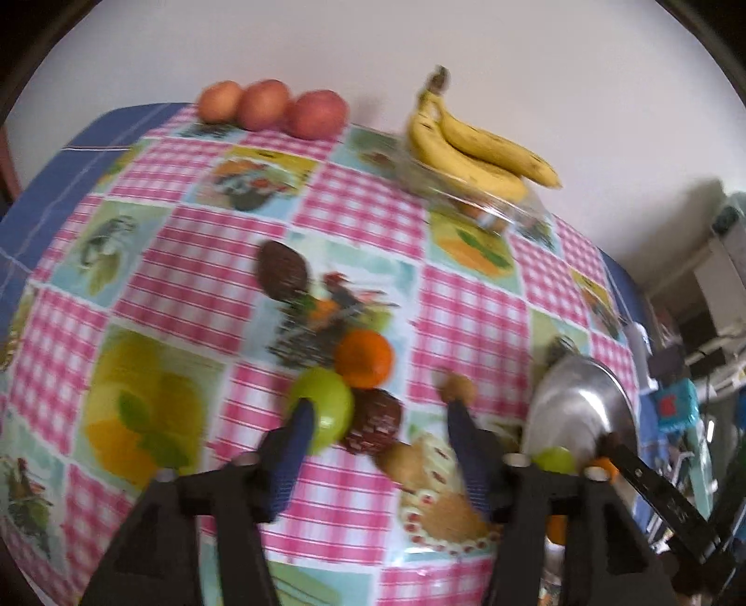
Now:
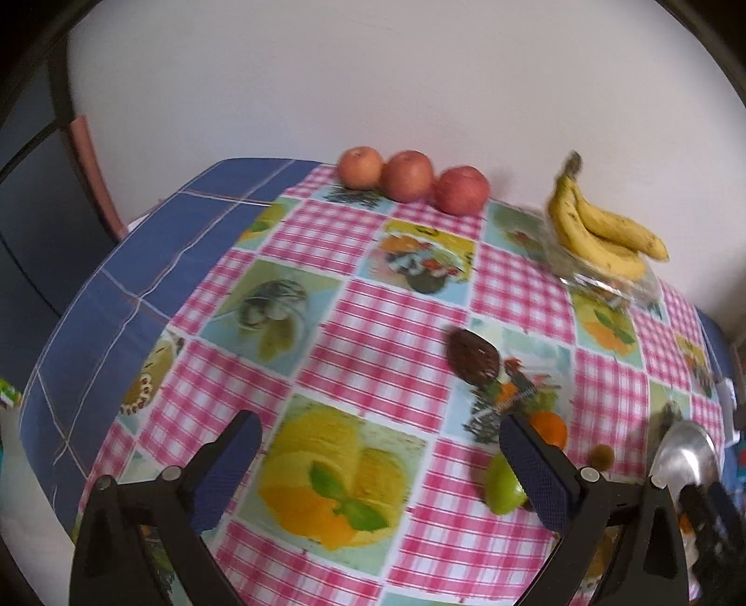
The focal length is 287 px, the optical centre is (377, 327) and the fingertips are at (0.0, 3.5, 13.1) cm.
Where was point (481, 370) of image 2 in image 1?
[279, 280]
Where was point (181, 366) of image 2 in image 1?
[34, 315]
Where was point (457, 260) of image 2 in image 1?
[289, 178]
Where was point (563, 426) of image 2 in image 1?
[390, 347]
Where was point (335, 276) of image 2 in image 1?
[164, 205]
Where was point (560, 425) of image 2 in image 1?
[382, 345]
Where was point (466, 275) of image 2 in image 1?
[297, 191]
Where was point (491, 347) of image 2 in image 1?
[298, 256]
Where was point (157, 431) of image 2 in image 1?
[19, 385]
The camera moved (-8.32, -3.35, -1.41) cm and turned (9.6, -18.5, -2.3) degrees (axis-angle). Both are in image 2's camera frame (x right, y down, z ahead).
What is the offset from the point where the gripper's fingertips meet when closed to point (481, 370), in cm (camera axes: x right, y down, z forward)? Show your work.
Same point in image 1: (279, 280)
Lens distortion: too large to triangulate
Estimated depth ≈ 20.7 cm
Right of the camera ≈ 8.0 cm
Down from the camera ≈ 3.2 cm
Offset = (right, down, depth) - fingertips = (8.0, 3.2, 20.7) - (0.0, 3.5, 13.1) = (8.0, -0.3, 7.6) cm
Would closing now pinch that exact spot? no
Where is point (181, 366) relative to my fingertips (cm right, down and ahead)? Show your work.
Same point in image 1: (34, 315)
Lens distortion: too large to triangulate
Estimated depth ≈ 22.8 cm
Right of the camera ≈ -19.0 cm
Down from the camera ≈ 3.7 cm
Offset = (right, down, depth) - fingertips = (-19.0, 3.7, 22.8) - (0.0, 3.5, 13.1) = (-19.0, 0.2, 9.7) cm
Would closing now pinch that exact spot? no
